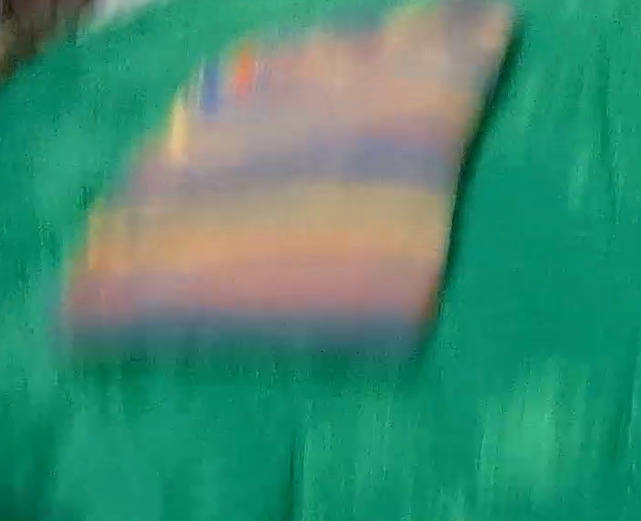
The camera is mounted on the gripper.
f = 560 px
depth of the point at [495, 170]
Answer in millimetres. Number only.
225
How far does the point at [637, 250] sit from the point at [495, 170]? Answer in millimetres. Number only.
71
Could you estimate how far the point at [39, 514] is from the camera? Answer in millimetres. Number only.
197
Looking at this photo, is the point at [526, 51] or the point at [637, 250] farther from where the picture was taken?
point at [526, 51]
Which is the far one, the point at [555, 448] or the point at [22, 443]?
point at [22, 443]
